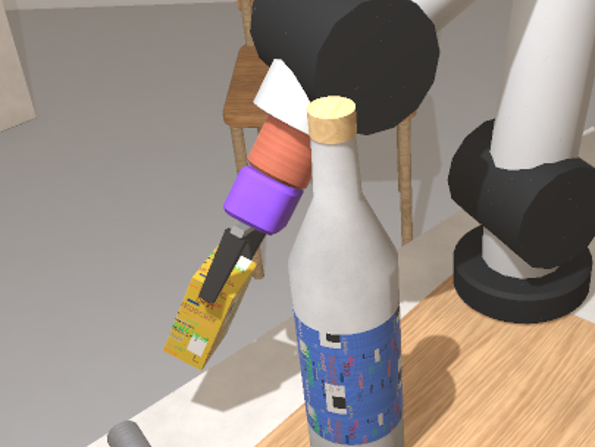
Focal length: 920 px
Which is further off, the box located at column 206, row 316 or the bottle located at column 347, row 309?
the box
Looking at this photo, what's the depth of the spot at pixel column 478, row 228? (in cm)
roughly 90.7 cm
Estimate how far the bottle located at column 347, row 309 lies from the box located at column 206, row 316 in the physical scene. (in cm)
roughly 13.9 cm
